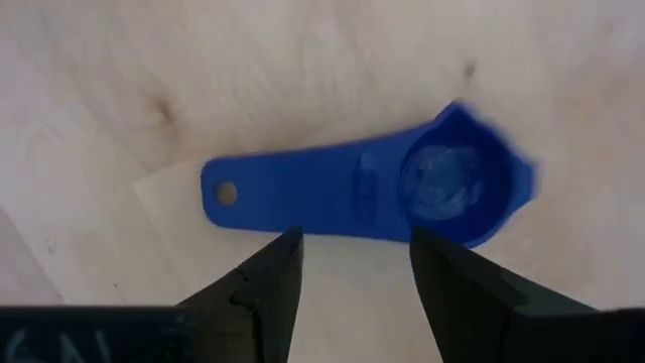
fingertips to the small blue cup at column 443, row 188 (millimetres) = 49
